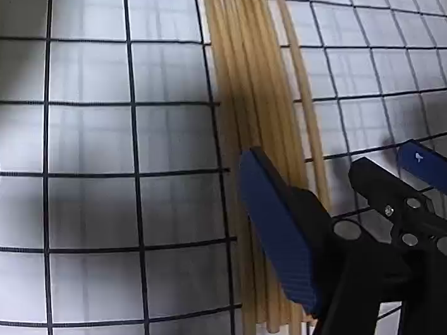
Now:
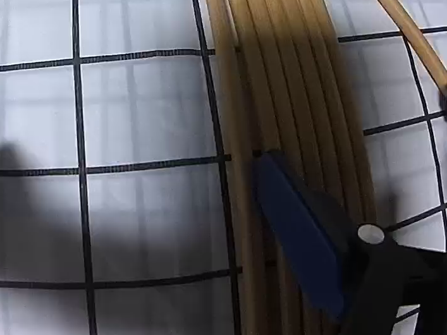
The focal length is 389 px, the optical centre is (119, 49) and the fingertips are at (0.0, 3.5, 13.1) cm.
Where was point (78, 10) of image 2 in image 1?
[132, 69]
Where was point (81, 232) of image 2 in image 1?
[136, 214]
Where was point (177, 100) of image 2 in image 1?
[196, 134]
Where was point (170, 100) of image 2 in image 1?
[191, 133]
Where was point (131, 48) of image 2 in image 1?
[168, 99]
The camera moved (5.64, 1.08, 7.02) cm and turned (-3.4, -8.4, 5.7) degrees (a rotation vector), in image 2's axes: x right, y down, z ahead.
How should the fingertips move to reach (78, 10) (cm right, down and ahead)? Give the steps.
In image 1: (132, 69)
Lens distortion: small
Corrected for the turn = (132, 69) rotated by (3.4, 8.4, -5.7) degrees = (190, 42)
Parallax in x = 190 - 78 = 112 px
Pixels from centre = 190 - 119 = 71 px
Depth = (focal length * move right - pixels from centre * move ahead) / parallax = (389 * 5.64 - 71 * 7.02) / 112 = (2193.96 - 498.42) / 112 = 1695.54 / 112 = 15.1 cm
Right of the camera = (x - centre x) * depth / focal length = (78 - 119) * 15.1 / 389 = -1.6 cm
Down from the camera = (y - centre y) * depth / focal length = (10 - 49) * 15.1 / 389 = -1.5 cm
From the fingertips = (right, down, depth) - fingertips = (-1.6, -1.5, 15.1) - (0.0, 3.5, 13.1) = (-1.6, -5.0, 2.0) cm
Between the fingers? no
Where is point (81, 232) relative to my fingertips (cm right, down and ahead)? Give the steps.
In image 1: (136, 214)
Lens distortion: large, but it mostly cancels out here
Corrected for the turn = (136, 214) rotated by (3.4, 8.4, -5.7) degrees = (208, 185)
Parallax in x = 208 - 81 = 127 px
Pixels from centre = 208 - 119 = 89 px
Depth = (focal length * move right - pixels from centre * move ahead) / parallax = (389 * 5.64 - 89 * 7.02) / 127 = (2193.96 - 624.78) / 127 = 1569.18 / 127 = 12.4 cm
Right of the camera ~ -1.3 cm
Down from the camera ~ 6.4 cm
From the fingertips = (right, down, depth) - fingertips = (-1.3, 6.4, 12.4) - (0.0, 3.5, 13.1) = (-1.3, 2.9, -0.7) cm
Between the fingers? no
